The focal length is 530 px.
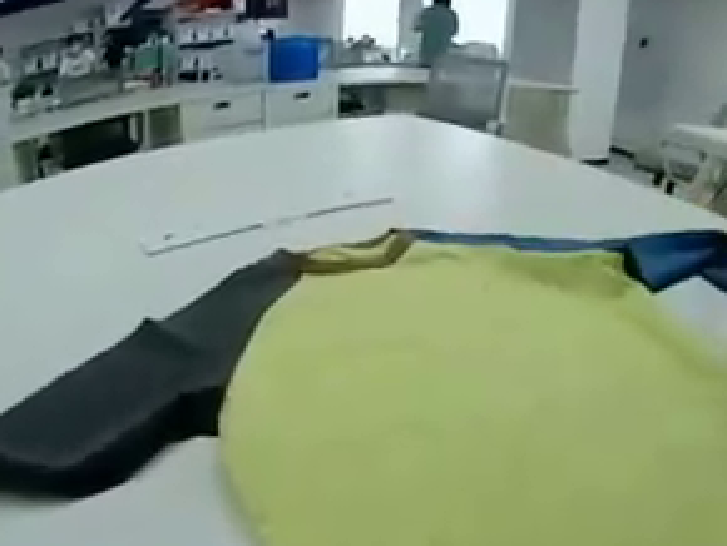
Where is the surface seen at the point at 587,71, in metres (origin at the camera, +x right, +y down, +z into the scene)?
(1.833, -1.811, 4.024)

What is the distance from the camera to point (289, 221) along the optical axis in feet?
1.884

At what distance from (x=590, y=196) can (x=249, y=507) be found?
0.647 meters

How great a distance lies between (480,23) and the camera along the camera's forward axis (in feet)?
17.186

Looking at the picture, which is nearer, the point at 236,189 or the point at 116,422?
the point at 116,422

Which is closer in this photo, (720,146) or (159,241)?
(159,241)

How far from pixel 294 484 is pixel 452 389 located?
112 mm

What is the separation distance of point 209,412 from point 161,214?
1.357ft

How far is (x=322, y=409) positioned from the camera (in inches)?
11.12

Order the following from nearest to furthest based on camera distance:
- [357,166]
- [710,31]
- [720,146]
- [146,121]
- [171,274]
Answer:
[171,274], [357,166], [720,146], [146,121], [710,31]

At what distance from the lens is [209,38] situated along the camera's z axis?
5.504 m

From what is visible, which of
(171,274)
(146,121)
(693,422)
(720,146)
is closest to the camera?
(693,422)

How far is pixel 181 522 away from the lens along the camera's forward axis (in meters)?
0.215

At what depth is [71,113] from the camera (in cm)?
232.4

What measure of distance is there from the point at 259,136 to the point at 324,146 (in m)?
0.205

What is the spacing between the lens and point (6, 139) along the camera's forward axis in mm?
1831

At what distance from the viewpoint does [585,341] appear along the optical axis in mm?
345

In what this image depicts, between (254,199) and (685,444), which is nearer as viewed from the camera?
(685,444)

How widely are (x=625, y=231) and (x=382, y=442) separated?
0.455m

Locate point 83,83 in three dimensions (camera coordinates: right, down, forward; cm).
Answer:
(-199.2, -141.6, 322.2)

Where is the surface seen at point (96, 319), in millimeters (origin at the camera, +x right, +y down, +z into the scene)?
(-219, 29, 392)

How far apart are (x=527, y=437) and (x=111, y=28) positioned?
20.503 feet

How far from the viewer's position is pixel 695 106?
409.2 cm
